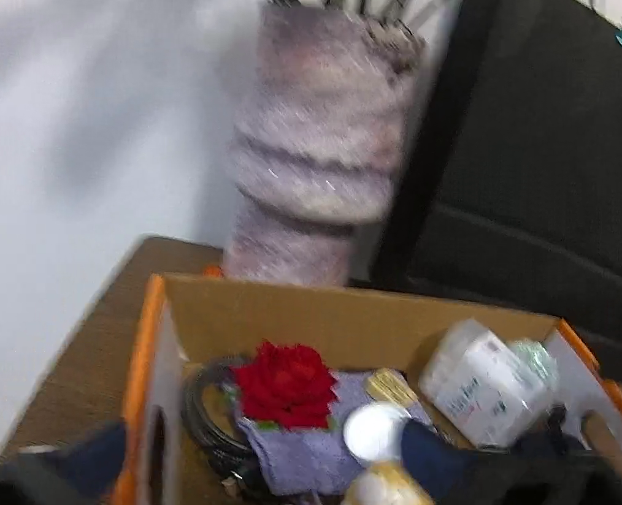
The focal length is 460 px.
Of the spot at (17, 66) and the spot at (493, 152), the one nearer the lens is the spot at (493, 152).
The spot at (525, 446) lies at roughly 27.3 centimeters from the camera.
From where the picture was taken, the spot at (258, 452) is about 21.5 centimeters away.
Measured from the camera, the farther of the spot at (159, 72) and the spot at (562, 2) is the spot at (159, 72).
